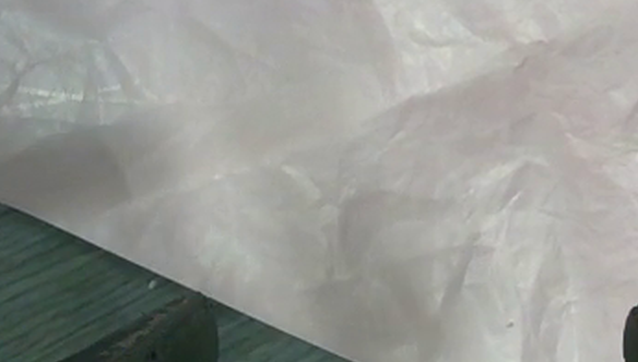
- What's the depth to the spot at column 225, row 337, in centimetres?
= 19.0
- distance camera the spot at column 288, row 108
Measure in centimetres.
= 18.5
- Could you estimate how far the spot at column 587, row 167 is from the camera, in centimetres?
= 21.4
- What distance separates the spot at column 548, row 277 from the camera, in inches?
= 8.2
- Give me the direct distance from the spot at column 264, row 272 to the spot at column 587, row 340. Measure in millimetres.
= 90
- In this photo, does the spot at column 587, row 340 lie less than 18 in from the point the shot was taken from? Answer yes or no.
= Yes
